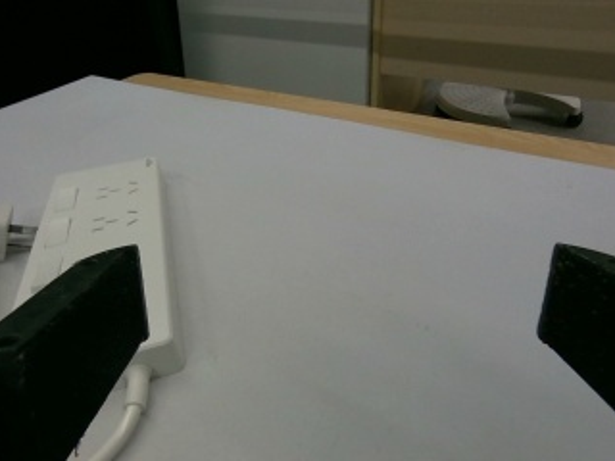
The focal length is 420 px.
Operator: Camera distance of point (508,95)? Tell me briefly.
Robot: Around 1.79 metres.
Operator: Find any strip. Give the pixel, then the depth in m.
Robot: (102,231), 0.28 metres
